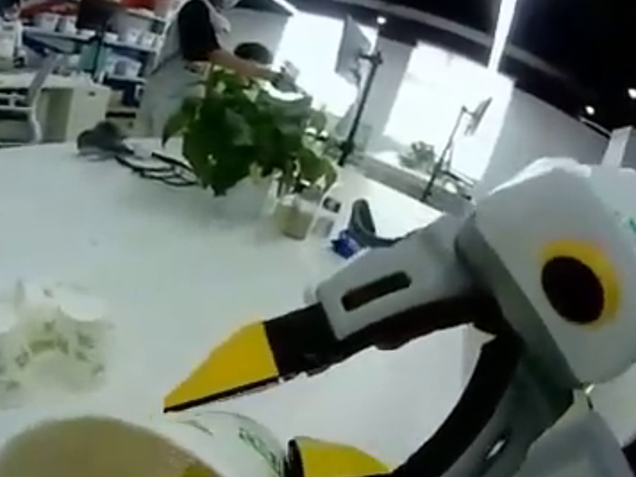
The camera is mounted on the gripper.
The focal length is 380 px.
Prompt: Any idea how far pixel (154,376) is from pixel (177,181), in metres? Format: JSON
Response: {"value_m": 0.67}

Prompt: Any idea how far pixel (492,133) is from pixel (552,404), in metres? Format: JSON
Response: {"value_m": 5.79}

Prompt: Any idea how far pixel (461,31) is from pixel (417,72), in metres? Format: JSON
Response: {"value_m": 1.04}

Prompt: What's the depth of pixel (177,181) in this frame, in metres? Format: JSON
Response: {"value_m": 0.92}

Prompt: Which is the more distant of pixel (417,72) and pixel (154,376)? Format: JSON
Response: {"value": "pixel (417,72)"}

